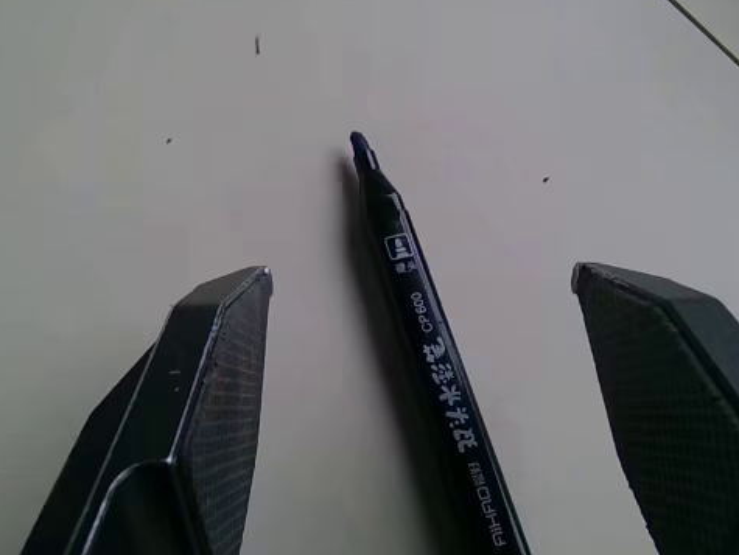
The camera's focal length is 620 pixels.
depth at the point at x=705, y=3: 19.2cm.
the point at x=674, y=428 depth (from camera): 7.3cm.
camera depth of the point at x=492, y=418: 12.4cm.
the point at x=232, y=39 vs the point at x=719, y=366 nearer camera: The point at x=719, y=366.
